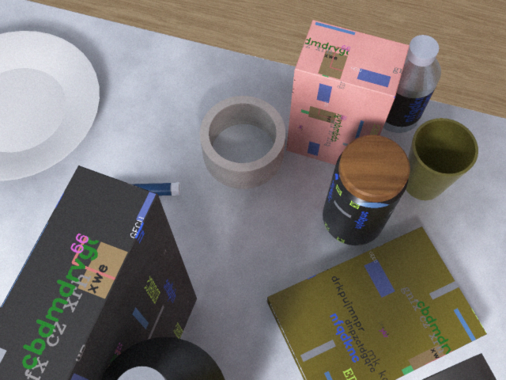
distance from camera to the box @ [341, 89]? Tell me briefly. Answer: Measured from the camera, the box @ [341, 89] is 22.6 inches away.
Depth estimate for the bottle @ [414, 85], please. Answer in a sentence. Answer: Relative to the camera, the bottle @ [414, 85] sits at a depth of 25.4 inches.
am i right that point [43, 41] is further from camera than point [415, 61]
Return a boolean. Answer: True
Depth reading at the cup @ [440, 155]? Answer in a sentence. Answer: Relative to the camera, the cup @ [440, 155] sits at a depth of 27.0 inches.
Quick one: point [281, 121] nearer the lens than point [442, 86]? Return a boolean. Answer: True
Would you say point [318, 100] sits under 40 inches away from the camera? Return a boolean. Answer: True
checking depth order, point [445, 65] or point [391, 119] nearer the camera? Answer in a sentence. Answer: Between point [391, 119] and point [445, 65], the nearer to the camera turns out to be point [391, 119].
